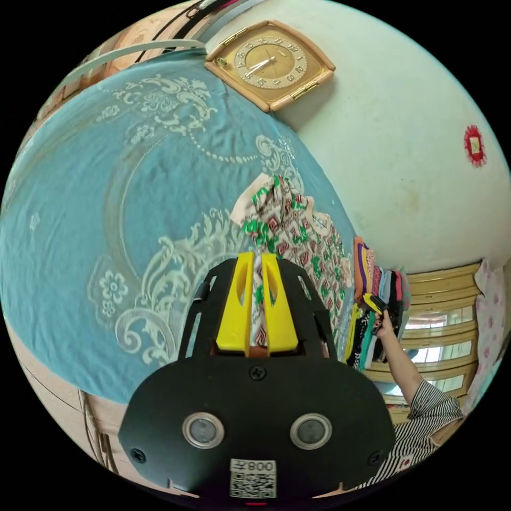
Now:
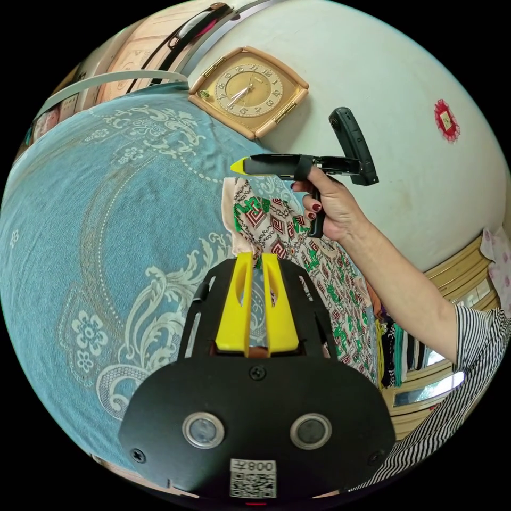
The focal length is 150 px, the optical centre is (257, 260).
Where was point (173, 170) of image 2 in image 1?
[182, 148]
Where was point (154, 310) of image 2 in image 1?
[164, 268]
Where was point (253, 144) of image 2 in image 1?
[267, 117]
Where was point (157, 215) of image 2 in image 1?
[168, 193]
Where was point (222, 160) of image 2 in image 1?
[230, 135]
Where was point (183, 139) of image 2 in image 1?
[194, 113]
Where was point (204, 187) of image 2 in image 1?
[210, 166]
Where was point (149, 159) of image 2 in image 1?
[160, 138]
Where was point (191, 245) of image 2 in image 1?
[195, 218]
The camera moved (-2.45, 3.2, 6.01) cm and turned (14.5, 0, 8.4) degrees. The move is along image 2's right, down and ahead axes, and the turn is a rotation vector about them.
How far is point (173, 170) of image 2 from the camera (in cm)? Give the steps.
In image 1: (182, 148)
Lens distortion: too large to triangulate
Estimated depth ≈ 24.3 cm
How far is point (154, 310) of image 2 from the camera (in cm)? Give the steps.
In image 1: (164, 268)
Lens distortion: too large to triangulate
Estimated depth ≈ 15.0 cm
